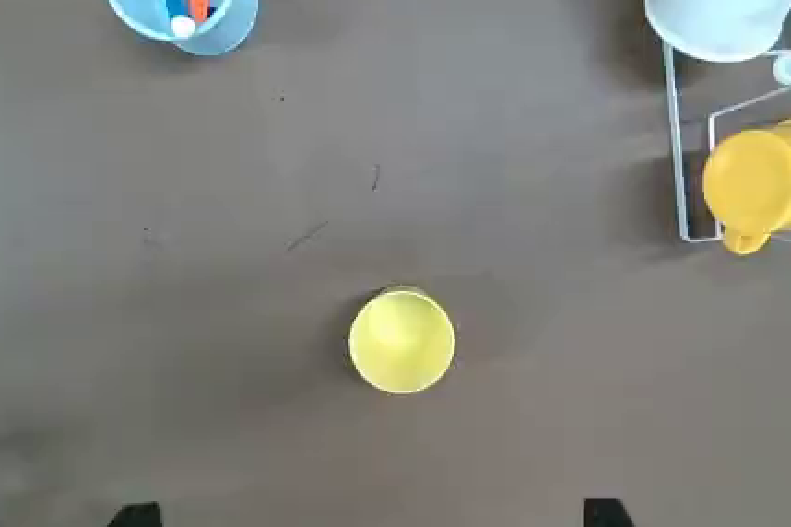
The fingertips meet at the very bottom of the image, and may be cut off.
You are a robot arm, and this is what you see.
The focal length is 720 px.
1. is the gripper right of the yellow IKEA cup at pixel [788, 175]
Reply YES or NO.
NO
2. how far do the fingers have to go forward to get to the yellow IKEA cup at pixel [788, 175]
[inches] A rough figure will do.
11 in in the pointing direction.
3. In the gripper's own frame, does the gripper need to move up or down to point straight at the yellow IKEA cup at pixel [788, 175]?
The gripper should go up.
